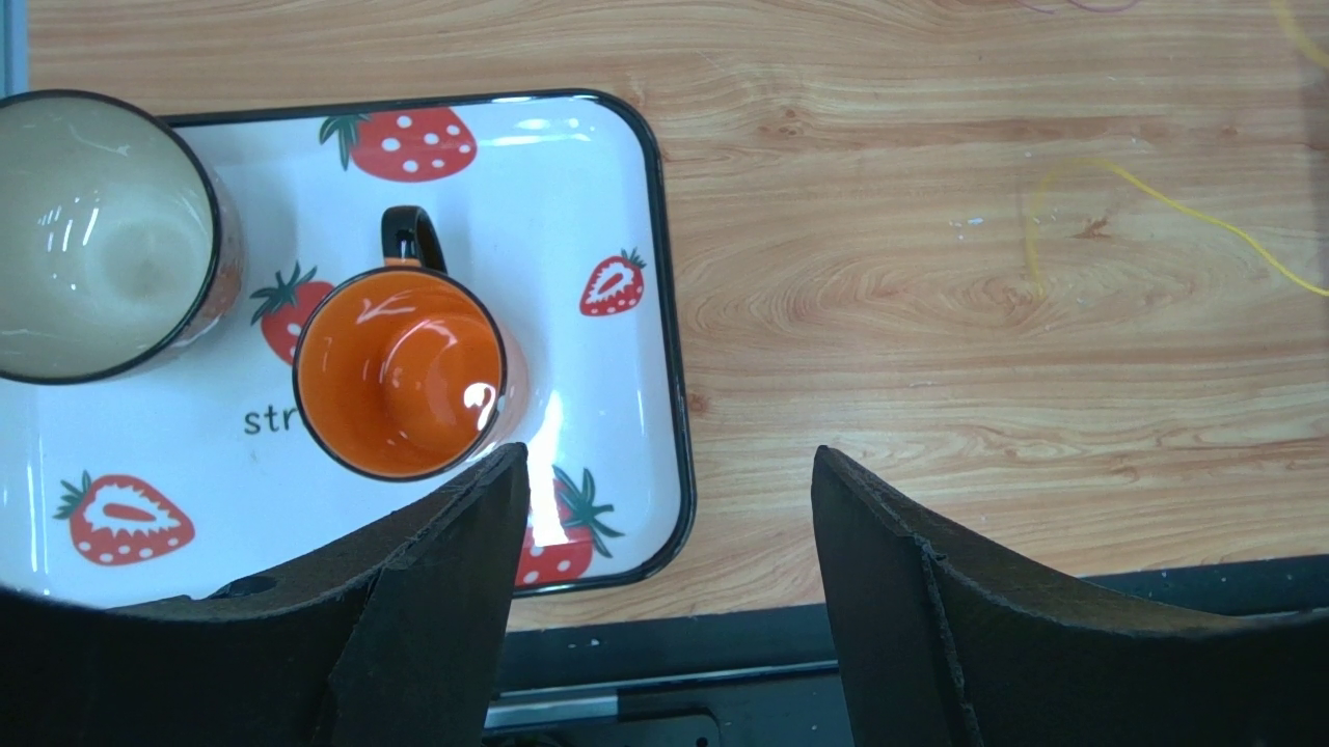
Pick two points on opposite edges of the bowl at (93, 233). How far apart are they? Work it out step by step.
Actual size ≈ 12.2 cm
Edges: (109, 98), (109, 375)
Size in the image = 375 - 98 = 277 px
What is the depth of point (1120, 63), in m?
0.41
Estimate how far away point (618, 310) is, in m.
0.37
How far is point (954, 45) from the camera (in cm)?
40.1
